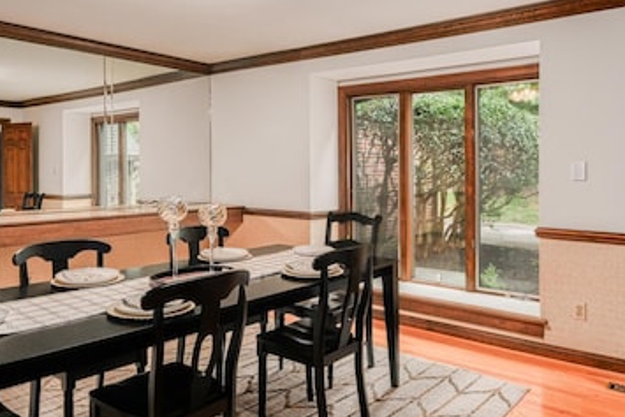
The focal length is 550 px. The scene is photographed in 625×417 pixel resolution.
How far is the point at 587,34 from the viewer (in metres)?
3.49

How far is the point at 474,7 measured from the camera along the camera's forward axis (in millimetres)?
3666

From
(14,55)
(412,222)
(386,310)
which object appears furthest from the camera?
(412,222)

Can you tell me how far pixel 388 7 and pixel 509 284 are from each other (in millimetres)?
2336

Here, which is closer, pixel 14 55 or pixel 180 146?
pixel 14 55

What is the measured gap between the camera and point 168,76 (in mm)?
5138

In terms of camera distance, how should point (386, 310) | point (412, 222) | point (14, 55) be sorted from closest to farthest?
point (386, 310) < point (14, 55) < point (412, 222)

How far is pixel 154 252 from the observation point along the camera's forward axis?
5070 mm

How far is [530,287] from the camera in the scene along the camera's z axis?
438cm

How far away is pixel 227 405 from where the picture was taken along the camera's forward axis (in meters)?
2.11

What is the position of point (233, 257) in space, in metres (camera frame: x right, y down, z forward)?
(-0.46, 0.27, 3.11)

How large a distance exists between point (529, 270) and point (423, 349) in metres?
1.10

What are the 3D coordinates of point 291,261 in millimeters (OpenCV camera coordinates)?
(-130, 297, 3186)

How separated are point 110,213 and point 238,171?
134cm

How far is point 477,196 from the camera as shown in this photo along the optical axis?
179 inches

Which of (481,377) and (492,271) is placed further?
(492,271)

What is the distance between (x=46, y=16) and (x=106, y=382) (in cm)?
245

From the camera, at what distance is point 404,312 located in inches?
177

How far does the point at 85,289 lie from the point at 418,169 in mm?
3206

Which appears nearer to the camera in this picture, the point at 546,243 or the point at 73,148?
the point at 546,243

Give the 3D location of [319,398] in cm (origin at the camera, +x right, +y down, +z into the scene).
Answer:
(2, 84, 253)

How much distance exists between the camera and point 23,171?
425 centimetres

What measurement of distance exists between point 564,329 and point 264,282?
2.16 metres
